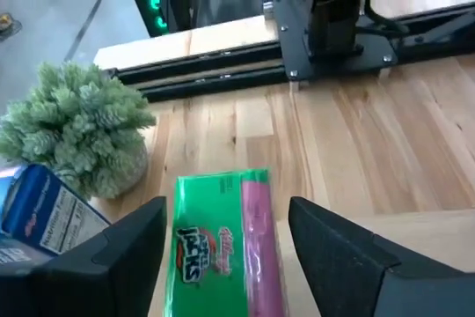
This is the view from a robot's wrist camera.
If the camera wanted to lean toward the potted plant, which way would it lean, right or left?
Answer: left
If a printed copy of the photo were rotated by 180 degrees once, where would the blue cereal box at 10,224 be, left or right?
Answer: right
If the left and right halves of the photo were swapped, would the potted plant end up in the left half?
Answer: no
